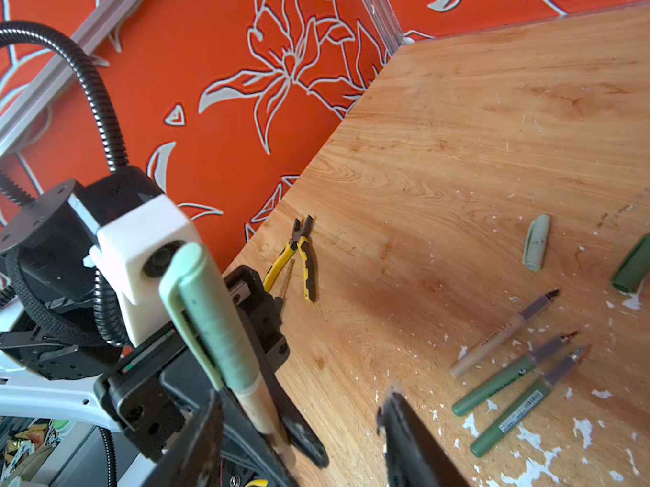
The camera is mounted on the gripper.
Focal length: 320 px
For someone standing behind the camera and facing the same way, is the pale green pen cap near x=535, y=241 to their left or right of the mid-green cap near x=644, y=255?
left
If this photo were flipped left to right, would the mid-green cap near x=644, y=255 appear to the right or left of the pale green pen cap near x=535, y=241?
left
